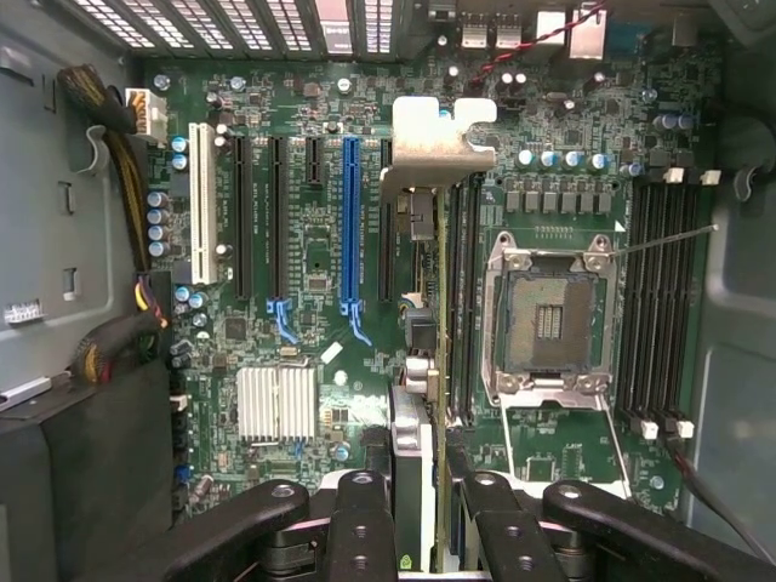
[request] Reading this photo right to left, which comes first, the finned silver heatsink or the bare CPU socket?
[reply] The bare CPU socket
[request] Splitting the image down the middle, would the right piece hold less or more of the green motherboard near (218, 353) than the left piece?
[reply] Less
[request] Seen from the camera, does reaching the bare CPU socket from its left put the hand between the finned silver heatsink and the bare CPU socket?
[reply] Yes
